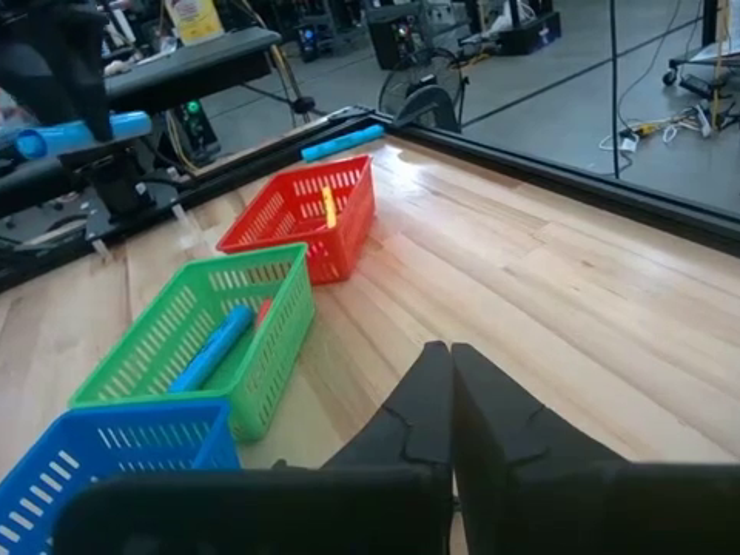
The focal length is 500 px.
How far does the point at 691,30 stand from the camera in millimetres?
3512

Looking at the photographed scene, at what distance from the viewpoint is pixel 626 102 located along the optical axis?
2807mm

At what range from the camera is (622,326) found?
11.69 inches

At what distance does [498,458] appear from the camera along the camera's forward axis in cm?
6.5

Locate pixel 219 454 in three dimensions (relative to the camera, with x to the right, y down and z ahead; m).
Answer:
(-0.072, 0.085, 0.243)

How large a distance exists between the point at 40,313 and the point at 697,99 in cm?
307.7

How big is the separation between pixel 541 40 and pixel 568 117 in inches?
79.56

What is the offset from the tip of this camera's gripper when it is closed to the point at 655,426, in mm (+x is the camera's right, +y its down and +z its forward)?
(125, 55, 129)

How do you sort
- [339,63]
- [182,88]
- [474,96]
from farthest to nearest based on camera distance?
[339,63], [474,96], [182,88]

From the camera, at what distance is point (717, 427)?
0.23 meters

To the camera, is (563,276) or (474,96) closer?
(563,276)

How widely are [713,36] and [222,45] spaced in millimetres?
3229

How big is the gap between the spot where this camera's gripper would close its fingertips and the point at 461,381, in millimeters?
24

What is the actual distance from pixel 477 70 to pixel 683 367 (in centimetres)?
460.2

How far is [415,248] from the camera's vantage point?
1.450 ft

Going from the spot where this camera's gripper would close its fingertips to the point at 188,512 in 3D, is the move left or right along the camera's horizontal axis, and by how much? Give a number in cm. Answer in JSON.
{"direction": "left", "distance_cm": 3.0}

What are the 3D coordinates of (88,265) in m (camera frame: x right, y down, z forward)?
(-0.352, -0.014, 0.647)

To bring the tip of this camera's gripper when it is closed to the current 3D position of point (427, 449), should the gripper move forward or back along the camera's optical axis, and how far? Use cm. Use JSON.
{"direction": "back", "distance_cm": 4.7}

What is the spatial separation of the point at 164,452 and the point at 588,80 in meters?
3.74

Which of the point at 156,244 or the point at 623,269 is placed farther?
the point at 156,244

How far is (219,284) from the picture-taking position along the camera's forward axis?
1.374ft

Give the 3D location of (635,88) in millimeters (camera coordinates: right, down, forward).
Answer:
(1630, -1156, 2941)

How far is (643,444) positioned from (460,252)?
221 mm

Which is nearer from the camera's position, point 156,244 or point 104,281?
point 104,281

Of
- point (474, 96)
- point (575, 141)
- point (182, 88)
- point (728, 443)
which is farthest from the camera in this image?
point (474, 96)

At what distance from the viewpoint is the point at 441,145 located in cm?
61.6

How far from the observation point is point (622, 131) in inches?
97.91
